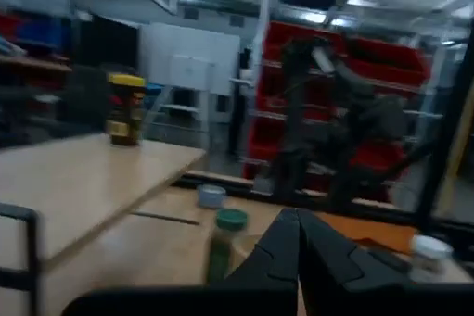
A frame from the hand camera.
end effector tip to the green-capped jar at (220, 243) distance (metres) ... 0.29
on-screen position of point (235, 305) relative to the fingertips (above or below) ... below
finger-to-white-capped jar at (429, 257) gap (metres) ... 0.36
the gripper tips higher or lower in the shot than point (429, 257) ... higher
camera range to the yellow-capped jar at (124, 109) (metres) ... 0.47
